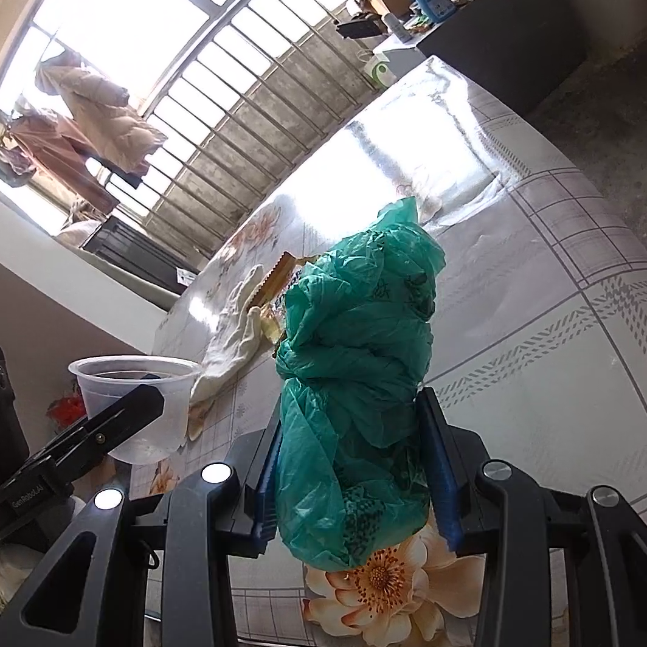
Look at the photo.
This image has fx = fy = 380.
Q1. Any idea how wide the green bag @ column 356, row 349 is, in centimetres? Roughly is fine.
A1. 4cm

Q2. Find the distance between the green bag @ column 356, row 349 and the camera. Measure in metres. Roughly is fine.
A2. 0.10m

